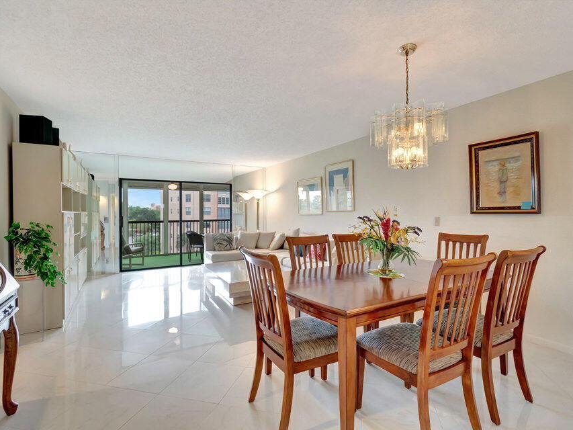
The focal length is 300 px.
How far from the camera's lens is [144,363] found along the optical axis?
7.87 feet

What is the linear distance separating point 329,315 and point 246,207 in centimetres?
606

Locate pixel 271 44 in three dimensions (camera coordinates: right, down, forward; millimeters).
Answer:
(-99, -1182, 2079)

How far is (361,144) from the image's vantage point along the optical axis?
4564 mm

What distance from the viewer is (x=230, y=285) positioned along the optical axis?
144 inches

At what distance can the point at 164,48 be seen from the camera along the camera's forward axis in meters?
2.16

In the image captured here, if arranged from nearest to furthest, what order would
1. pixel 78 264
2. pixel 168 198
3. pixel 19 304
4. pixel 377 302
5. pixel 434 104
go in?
pixel 377 302 → pixel 434 104 → pixel 19 304 → pixel 78 264 → pixel 168 198

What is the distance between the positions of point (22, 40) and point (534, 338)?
4695mm

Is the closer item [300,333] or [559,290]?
[300,333]

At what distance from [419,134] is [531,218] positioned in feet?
4.76

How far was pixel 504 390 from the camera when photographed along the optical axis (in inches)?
76.0

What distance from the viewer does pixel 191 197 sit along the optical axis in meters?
6.78

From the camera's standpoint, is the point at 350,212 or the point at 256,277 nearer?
the point at 256,277

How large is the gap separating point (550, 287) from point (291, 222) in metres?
4.41

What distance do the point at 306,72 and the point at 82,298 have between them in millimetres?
4150

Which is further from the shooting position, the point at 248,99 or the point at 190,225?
the point at 190,225

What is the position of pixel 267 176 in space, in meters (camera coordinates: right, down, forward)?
(-0.46, -0.93, 7.23)

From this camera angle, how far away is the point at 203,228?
22.7 feet

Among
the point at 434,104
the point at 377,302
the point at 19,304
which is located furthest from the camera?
the point at 19,304

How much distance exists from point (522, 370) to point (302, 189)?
4545 mm

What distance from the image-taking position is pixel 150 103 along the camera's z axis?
3.22 metres

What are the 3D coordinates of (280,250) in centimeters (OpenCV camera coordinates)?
(-11, 71, 589)

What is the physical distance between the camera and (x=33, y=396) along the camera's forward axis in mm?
2012
